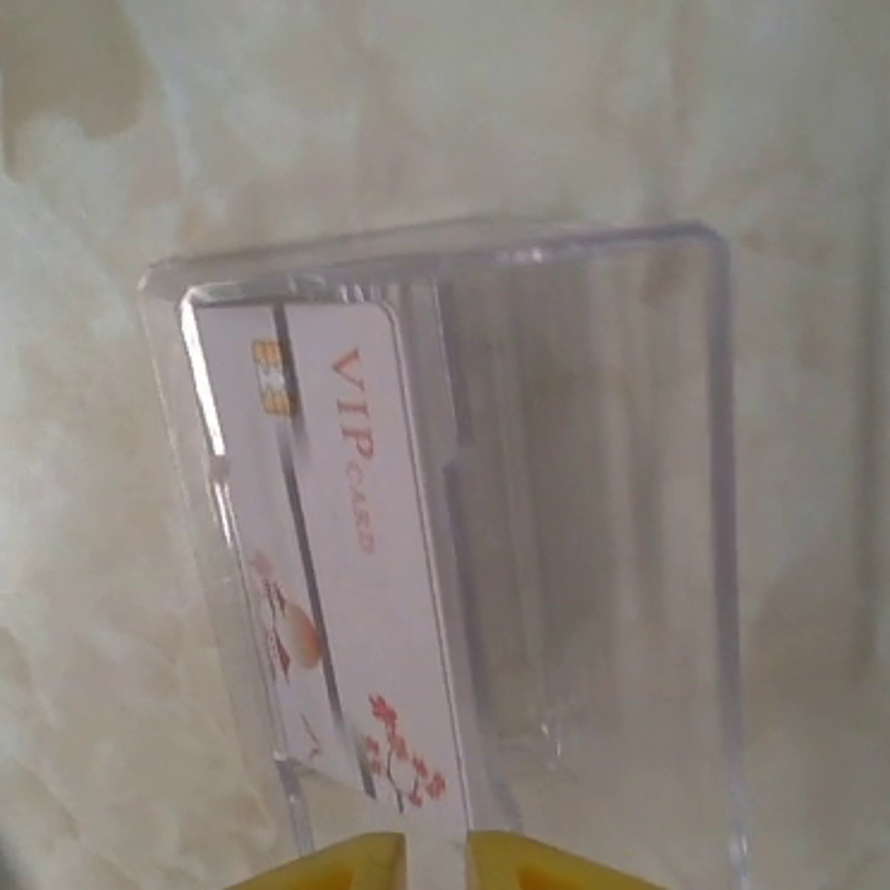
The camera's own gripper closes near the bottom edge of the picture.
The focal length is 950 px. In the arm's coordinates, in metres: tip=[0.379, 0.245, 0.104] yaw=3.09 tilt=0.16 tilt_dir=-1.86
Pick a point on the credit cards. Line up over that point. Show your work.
Credit cards: at (338, 587)
Spot straight below the gripper: (423, 665)
Error right in the image ~ -0.013 m
Error up in the image ~ 0.007 m
Image right, in the arm's axes = (cos(yaw), sin(yaw)) = (cos(3.09), sin(3.09)) = (-0.999, 0.052)
Image up, in the arm's axes = (-sin(yaw), cos(yaw)) = (-0.052, -0.999)
Move = error right * image right + error up * image up = -0.013 * (-0.999, 0.052) + 0.007 * (-0.052, -0.999) = (0.013, -0.008) m
Goal = tip + move = (0.379, 0.245) + (0.013, -0.008) = (0.392, 0.237) m
Length of the move = sqrt(0.013**2 + (-0.008)**2) = 0.015 m
Lined up before moving (within 0.02 m)? 0.015 < 0.02, so yes
